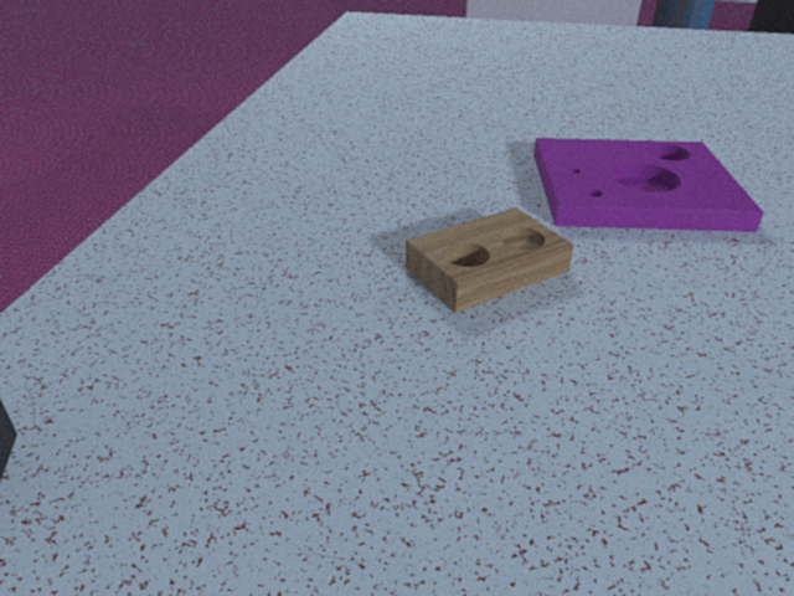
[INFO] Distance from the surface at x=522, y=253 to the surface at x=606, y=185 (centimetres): 9.4
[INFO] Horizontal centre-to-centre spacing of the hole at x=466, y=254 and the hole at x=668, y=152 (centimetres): 17.9
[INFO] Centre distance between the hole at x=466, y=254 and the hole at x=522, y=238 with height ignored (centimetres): 3.1
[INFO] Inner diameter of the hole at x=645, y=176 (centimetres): 3.7
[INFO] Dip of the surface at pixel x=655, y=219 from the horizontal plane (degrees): 90
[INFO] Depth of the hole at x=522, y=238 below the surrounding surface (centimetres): 0.5
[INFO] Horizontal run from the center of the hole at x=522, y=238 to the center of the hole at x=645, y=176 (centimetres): 10.8
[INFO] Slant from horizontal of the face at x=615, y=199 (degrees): 0
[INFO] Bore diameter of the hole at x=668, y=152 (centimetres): 2.5
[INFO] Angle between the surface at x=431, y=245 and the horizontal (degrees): 0
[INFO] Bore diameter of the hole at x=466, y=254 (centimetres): 2.1
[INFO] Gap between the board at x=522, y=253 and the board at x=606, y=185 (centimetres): 2.3
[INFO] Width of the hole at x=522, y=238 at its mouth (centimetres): 2.1
